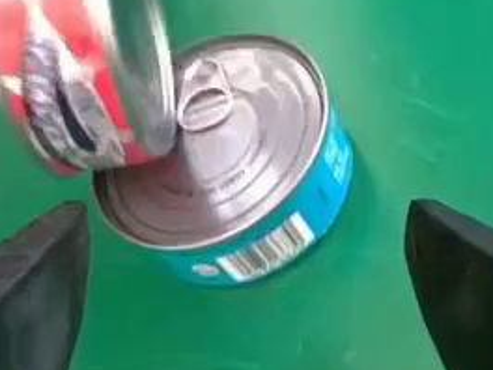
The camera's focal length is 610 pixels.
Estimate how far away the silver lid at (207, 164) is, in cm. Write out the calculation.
Actual size ≈ 7.9 cm
Edges: (149, 246), (291, 47)
Size in pixels = √((291 - 149)² + (246 - 47)²) = 244 px
Depth = focal length × actual size / size in pixels = 610 × 7.9 / 244 = 19.8 cm
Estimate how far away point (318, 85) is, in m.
0.188
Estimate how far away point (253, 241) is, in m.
0.176
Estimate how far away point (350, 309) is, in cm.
17.7
